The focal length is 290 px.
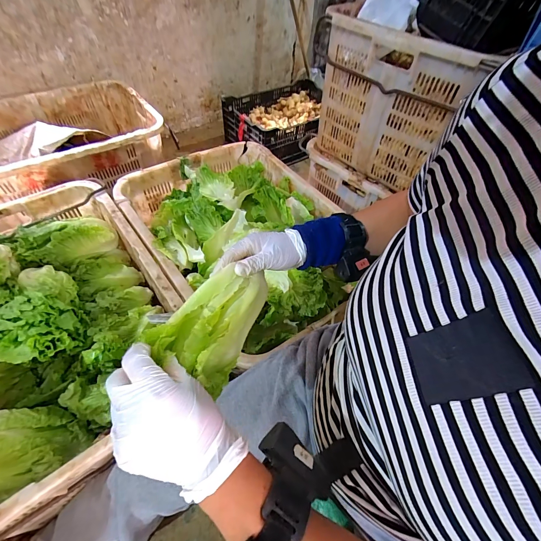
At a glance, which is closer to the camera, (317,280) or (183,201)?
(317,280)

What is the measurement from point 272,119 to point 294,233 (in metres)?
1.357

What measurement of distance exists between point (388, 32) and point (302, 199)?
408 millimetres

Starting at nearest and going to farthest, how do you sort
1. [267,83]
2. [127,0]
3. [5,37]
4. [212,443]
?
[212,443] → [5,37] → [127,0] → [267,83]

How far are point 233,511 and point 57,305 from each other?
0.567 meters

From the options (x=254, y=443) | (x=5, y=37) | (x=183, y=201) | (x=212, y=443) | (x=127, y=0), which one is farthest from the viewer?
(x=127, y=0)

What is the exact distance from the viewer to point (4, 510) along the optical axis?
1.212 feet

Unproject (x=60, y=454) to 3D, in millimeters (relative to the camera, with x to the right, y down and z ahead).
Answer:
(-358, 313, 485)

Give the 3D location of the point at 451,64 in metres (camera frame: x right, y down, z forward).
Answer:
(0.369, -0.421, 0.582)

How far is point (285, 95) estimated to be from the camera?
1.659 metres

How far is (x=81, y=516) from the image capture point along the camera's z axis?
476 millimetres

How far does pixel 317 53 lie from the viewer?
1.901 metres

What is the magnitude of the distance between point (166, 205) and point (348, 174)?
57.2 cm

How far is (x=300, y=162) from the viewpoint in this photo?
5.073 feet

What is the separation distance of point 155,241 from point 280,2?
5.955 ft

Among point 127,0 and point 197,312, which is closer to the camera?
point 197,312

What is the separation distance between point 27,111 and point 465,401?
1.508m

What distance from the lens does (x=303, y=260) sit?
40.7cm

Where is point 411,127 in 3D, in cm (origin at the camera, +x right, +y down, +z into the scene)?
(35.4, -35.8, 71.5)

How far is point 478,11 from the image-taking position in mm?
640

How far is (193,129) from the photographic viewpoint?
5.434ft

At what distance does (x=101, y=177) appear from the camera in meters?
0.982

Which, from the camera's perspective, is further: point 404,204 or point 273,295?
point 273,295
